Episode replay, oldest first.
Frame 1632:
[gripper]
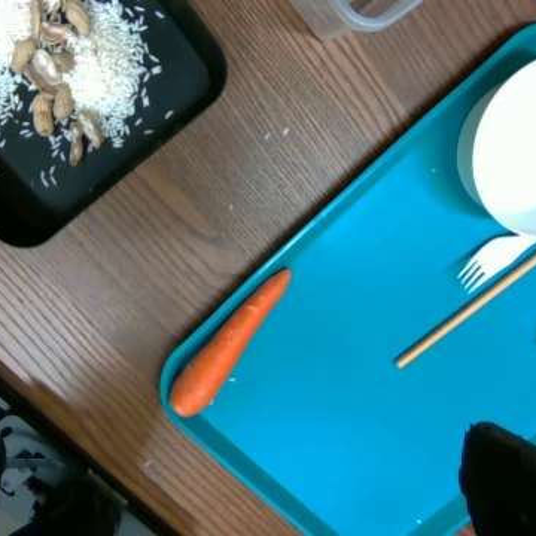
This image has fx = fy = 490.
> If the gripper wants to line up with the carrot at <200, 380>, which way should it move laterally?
left
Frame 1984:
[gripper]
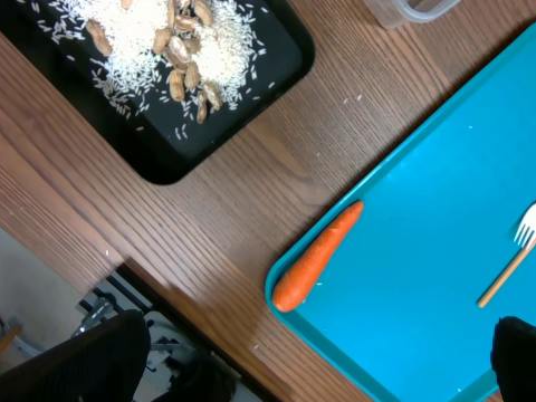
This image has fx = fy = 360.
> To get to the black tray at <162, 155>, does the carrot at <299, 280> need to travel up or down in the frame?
up
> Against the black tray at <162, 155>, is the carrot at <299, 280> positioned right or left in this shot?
right
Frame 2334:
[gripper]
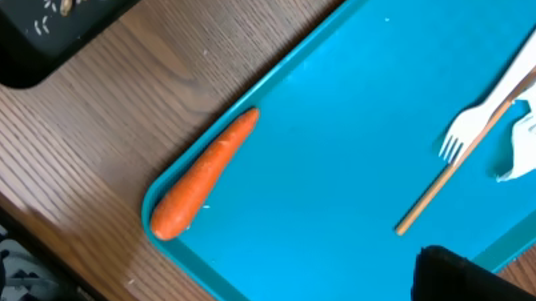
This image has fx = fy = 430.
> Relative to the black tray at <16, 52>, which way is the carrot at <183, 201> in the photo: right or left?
right
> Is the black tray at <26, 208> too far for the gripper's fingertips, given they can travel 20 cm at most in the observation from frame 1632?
yes
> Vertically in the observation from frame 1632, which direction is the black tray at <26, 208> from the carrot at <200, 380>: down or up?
up
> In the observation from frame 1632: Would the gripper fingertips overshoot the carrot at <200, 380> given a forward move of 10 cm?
no
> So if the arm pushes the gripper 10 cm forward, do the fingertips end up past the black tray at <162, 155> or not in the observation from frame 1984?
no
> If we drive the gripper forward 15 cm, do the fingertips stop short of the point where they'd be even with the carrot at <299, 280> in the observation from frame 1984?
yes
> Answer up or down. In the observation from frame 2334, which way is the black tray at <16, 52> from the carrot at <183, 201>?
up
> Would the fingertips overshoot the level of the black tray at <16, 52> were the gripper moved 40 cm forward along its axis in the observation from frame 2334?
yes
